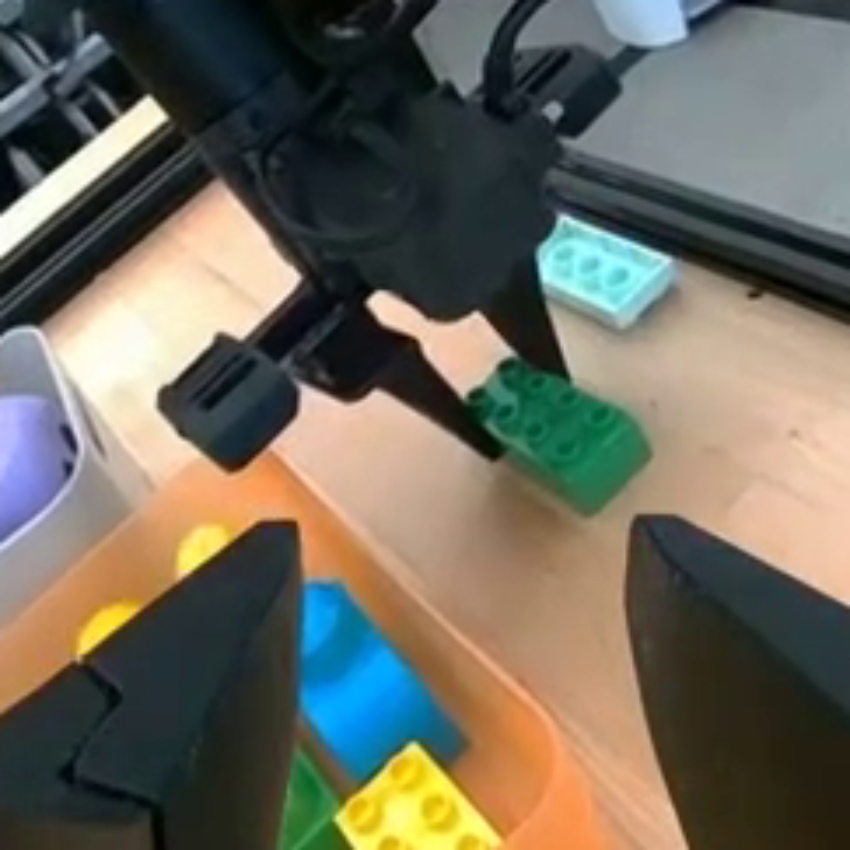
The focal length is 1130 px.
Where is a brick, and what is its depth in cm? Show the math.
Location: (568, 431)
Edges: (492, 372), (626, 484)
Size in the image = sqrt((626 - 492)^2 + (484 - 372)^2) = 175 px
Physical size: about 6.3 cm
Depth = focal length * physical size / size in the image = 1130 * 6.3 / 175 = 40.7 cm
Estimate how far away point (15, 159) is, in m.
2.197
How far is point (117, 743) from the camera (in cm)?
6.2
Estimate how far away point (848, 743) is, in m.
0.066
